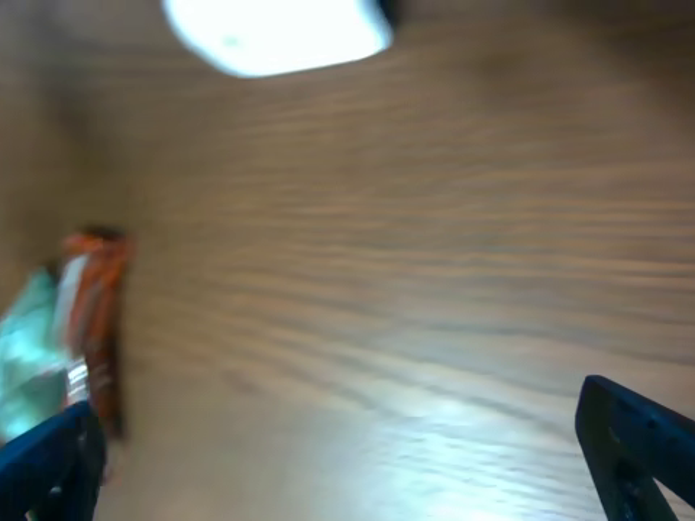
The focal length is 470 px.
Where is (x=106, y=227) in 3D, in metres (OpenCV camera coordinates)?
(-0.168, -0.023, 0.319)

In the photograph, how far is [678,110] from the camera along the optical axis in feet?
0.63

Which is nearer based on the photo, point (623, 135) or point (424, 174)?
point (623, 135)

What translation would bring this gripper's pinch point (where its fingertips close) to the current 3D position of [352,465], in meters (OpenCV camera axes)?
(0.007, 0.080, 0.168)

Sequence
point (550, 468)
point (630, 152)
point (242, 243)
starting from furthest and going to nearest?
point (242, 243), point (550, 468), point (630, 152)

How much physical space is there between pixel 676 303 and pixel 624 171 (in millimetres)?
58

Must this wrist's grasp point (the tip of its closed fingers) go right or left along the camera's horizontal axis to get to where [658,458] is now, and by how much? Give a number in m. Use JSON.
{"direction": "right", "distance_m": 0.052}

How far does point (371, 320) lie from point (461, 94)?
4.74 inches

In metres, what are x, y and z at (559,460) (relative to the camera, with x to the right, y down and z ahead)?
(0.098, 0.093, 0.221)

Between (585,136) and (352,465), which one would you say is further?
(352,465)

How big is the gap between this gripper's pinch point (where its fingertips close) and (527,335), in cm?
15.4

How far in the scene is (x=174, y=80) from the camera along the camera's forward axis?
0.29 metres

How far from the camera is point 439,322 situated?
0.776 ft

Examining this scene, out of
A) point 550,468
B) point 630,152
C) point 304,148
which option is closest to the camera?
point 630,152

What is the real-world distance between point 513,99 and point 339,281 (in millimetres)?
123

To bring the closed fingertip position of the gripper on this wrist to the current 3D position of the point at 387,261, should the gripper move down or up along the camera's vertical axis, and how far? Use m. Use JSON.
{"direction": "up", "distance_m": 0.034}

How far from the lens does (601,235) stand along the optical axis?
20.6 cm

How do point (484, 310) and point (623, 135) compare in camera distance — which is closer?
point (623, 135)

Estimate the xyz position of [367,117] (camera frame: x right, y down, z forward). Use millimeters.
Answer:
(10, -73, 241)

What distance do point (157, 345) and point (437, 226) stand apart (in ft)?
0.67

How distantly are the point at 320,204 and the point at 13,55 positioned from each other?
11.18 inches

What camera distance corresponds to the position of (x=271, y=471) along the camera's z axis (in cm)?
28.4

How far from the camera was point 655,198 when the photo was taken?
19.8 centimetres

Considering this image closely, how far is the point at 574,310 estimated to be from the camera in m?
0.21

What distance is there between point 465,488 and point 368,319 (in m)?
0.10

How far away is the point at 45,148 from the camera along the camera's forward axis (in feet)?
1.10

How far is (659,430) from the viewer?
2.91 inches
